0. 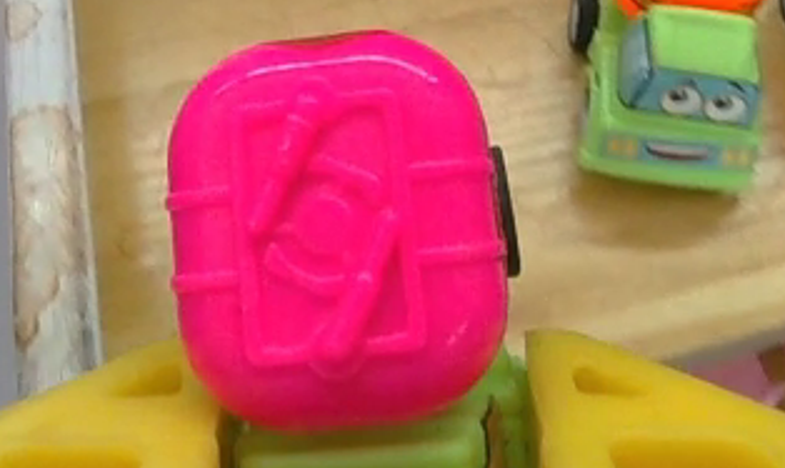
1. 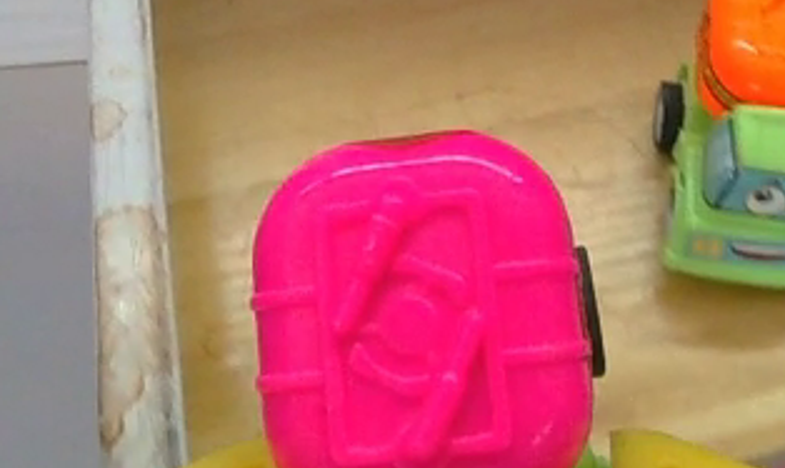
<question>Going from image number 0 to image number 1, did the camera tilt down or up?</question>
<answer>up</answer>
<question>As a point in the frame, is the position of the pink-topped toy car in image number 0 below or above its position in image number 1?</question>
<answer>above</answer>
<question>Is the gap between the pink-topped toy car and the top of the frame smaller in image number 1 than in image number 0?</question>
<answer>no</answer>
